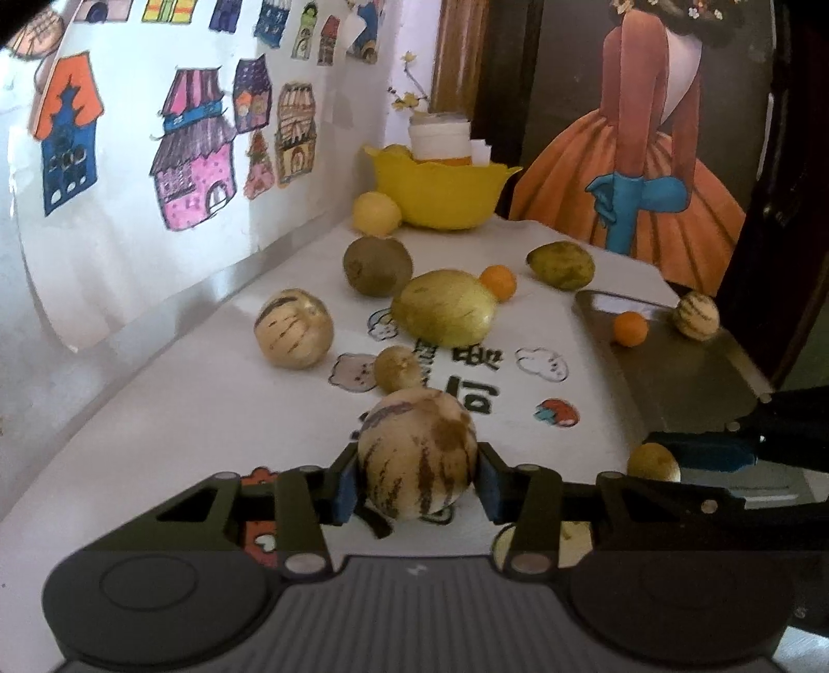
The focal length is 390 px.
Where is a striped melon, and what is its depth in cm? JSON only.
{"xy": [418, 447], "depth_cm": 13.0}
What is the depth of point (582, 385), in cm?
25.4
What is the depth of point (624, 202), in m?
0.726
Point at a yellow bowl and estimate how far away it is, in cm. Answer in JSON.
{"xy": [436, 194], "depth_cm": 44.4}
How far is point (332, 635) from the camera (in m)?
0.041
